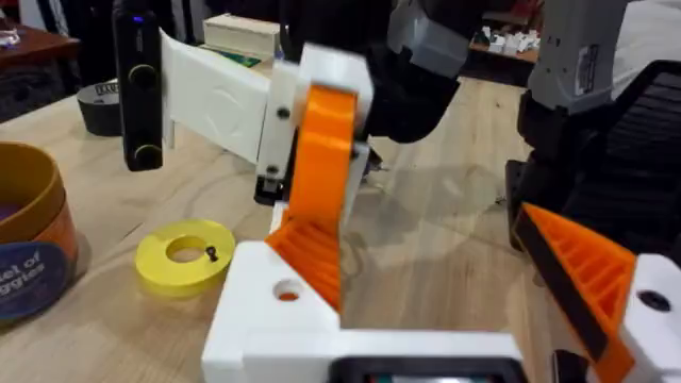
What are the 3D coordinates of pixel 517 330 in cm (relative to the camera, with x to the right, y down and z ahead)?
(15.8, 11.9, 34.1)

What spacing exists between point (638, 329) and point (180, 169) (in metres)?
0.484

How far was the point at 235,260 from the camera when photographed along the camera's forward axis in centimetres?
14.2

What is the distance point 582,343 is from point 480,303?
0.225 m

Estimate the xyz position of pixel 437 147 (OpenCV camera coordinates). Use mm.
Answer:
(158, -76, 610)

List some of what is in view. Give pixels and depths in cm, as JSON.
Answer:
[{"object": "yellow disc", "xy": [171, 255], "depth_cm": 37.0}, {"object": "small dark screw", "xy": [209, 252], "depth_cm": 35.3}]

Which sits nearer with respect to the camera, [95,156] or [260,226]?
[260,226]

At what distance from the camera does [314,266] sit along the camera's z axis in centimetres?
16.3

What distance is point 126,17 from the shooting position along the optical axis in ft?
0.860

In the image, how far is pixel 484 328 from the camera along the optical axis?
34.1 cm

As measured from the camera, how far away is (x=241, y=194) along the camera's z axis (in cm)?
46.7

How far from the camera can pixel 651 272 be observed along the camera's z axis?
0.488 feet

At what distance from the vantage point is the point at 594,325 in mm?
140

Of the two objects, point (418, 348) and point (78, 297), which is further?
point (78, 297)

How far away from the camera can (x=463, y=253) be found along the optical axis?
415 millimetres

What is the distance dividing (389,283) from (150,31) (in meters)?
0.288

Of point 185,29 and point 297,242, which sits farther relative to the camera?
point 185,29

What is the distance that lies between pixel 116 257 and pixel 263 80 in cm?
23.7
